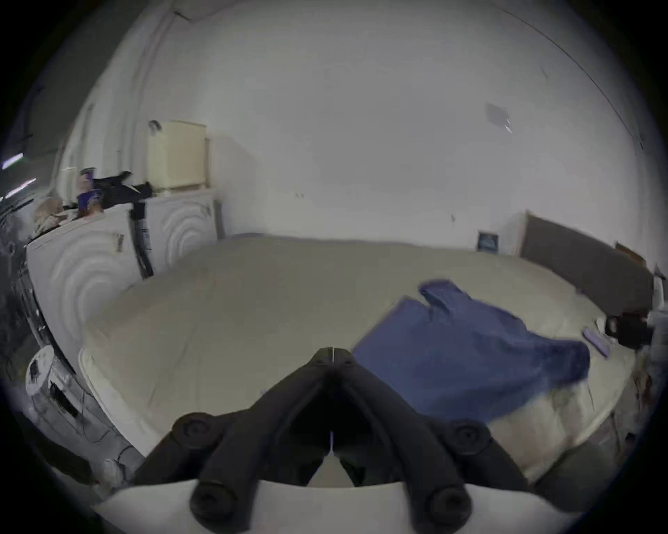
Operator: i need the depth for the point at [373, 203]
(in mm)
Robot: 1125
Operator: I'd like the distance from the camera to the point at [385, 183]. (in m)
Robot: 1.068
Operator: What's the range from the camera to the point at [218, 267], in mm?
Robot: 690
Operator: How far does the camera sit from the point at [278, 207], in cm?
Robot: 122.0
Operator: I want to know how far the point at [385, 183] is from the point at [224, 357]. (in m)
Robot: 1.130
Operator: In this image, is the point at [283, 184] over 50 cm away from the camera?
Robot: Yep.
